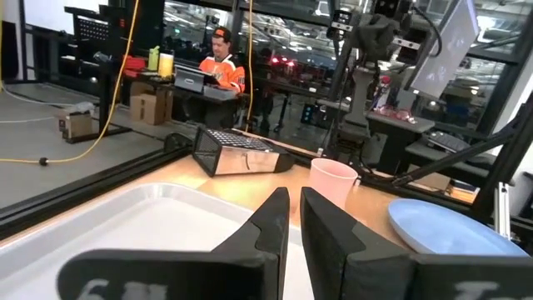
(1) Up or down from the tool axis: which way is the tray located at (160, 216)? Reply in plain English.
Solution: It's down in the gripper's frame.
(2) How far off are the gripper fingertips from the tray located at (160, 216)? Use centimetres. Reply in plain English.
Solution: The gap is 34.3 centimeters.
